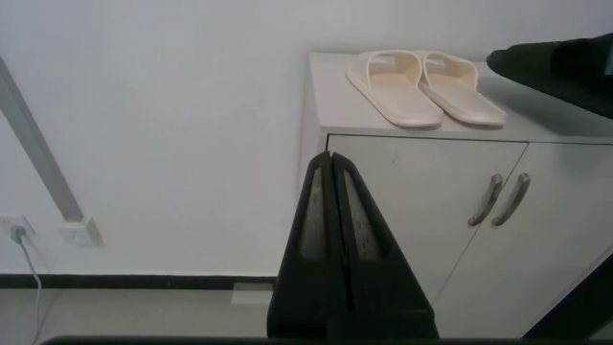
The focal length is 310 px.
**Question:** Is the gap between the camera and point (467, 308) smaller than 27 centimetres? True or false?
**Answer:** False

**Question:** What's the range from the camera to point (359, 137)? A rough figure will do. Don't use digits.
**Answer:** Twenty-seven centimetres

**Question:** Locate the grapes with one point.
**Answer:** No grapes in this image

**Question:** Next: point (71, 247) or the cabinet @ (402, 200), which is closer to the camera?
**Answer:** The cabinet @ (402, 200)

